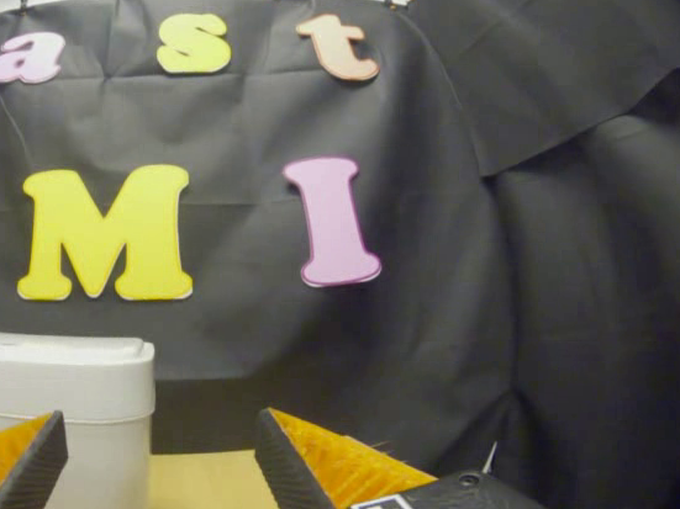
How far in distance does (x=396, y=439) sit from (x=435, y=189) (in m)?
0.620

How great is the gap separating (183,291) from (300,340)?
0.249m

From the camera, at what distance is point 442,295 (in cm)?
84.6

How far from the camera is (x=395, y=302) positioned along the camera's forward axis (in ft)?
2.674

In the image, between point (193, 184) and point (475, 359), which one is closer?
point (193, 184)

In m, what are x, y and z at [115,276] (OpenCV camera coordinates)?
(-0.415, 0.050, 0.644)

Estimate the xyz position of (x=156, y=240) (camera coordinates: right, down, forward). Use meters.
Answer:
(-0.347, -0.029, 0.684)

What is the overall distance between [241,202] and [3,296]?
0.535 metres

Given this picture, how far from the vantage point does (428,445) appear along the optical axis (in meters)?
0.816

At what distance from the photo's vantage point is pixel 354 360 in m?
0.780

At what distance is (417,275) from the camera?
83.9 cm

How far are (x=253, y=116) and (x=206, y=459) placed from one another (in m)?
0.824

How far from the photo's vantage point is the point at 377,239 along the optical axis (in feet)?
2.665

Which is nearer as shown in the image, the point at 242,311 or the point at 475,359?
the point at 242,311

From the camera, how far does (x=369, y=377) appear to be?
79.1cm

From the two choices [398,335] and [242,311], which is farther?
[398,335]

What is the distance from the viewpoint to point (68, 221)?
0.622m

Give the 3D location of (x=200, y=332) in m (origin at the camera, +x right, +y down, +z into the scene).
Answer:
(-0.249, 0.165, 0.676)

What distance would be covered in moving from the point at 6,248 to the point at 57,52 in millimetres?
618

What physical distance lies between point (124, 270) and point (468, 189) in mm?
773

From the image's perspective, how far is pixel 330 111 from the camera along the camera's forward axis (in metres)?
0.866
